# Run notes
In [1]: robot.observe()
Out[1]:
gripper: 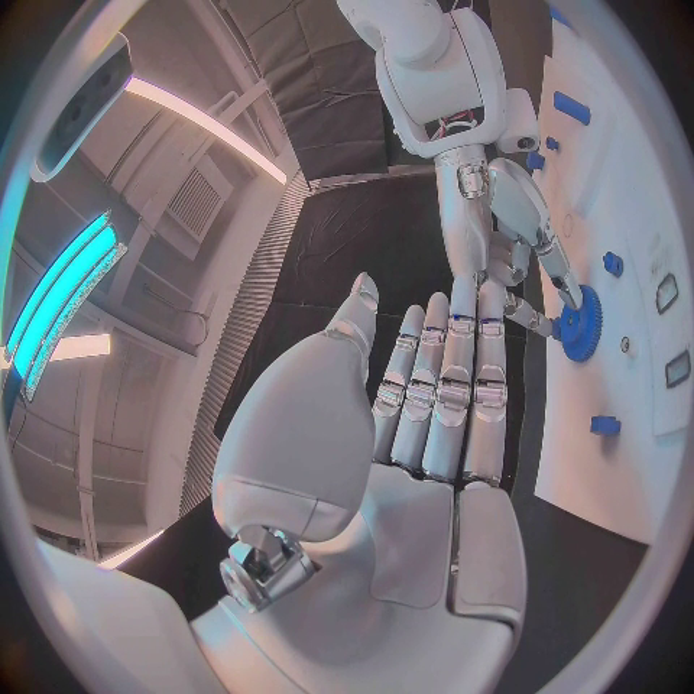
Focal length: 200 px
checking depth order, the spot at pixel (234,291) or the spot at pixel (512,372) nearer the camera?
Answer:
The spot at pixel (512,372).
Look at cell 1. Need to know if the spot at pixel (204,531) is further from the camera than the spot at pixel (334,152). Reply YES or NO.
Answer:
NO.
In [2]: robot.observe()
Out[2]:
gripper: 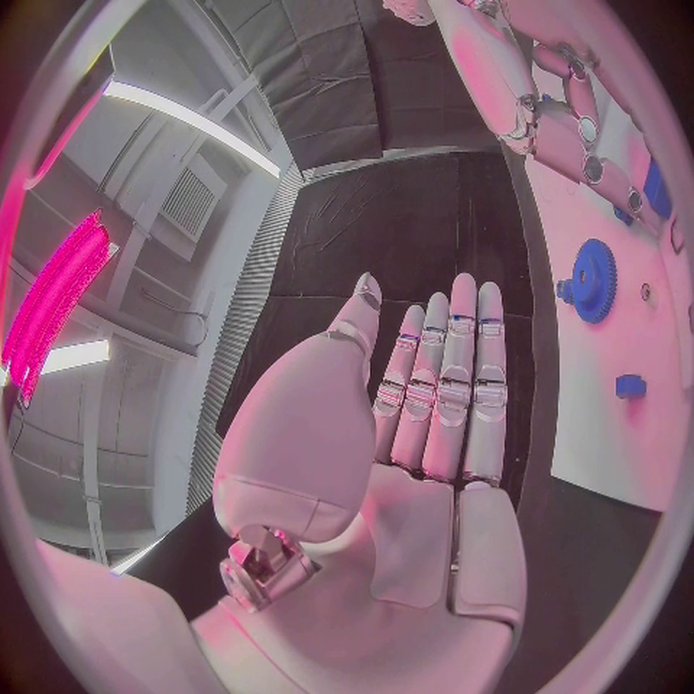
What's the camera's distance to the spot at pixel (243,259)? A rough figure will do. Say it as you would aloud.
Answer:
One hundred forty-two centimetres.
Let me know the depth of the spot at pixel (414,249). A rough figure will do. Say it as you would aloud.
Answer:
Seventy-five centimetres.
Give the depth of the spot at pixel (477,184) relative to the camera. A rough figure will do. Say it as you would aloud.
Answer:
Sixty-nine centimetres.
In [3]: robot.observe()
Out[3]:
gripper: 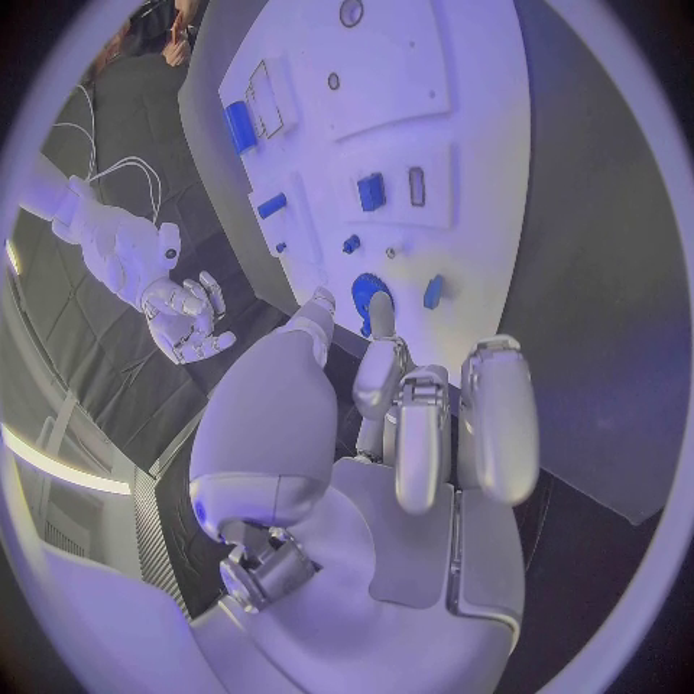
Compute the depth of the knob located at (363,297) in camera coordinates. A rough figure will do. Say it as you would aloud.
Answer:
Twenty-three centimetres.
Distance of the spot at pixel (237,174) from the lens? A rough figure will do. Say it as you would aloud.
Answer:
Twenty-nine centimetres.
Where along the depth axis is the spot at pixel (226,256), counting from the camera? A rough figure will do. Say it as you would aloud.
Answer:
Ninety-seven centimetres.
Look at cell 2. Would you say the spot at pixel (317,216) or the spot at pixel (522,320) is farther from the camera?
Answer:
The spot at pixel (317,216).
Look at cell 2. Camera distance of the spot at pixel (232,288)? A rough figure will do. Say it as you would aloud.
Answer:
One hundred forty-one centimetres.
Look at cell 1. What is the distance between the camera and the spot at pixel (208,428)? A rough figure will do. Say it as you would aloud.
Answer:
One hundred fourteen centimetres.
